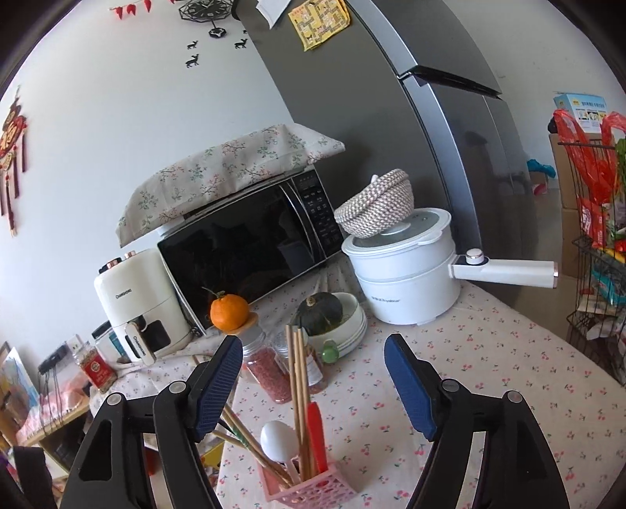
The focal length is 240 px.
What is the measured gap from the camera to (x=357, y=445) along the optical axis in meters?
0.280

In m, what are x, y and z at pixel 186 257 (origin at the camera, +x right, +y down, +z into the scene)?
(-0.306, -0.042, 0.515)

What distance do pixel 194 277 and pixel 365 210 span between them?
41.9 cm

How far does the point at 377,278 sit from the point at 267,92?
94.3cm

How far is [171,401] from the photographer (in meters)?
0.064

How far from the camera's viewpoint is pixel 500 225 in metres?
0.559

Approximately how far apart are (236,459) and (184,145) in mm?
986

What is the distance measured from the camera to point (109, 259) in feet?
2.217

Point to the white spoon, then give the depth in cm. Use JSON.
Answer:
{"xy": [279, 437], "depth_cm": 18.7}

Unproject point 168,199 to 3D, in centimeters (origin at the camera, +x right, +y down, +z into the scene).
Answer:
(-32.8, -16.9, 45.0)

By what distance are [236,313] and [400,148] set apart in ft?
1.871

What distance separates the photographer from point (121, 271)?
48.4 centimetres

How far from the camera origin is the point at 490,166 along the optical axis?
1.594 feet

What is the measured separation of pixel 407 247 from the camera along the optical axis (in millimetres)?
383

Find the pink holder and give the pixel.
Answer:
[302, 489]

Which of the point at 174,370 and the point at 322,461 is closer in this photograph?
the point at 322,461

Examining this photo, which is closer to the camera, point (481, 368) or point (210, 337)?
point (481, 368)

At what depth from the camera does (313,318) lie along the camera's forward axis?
1.563 feet

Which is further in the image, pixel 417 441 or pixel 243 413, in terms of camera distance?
pixel 243 413
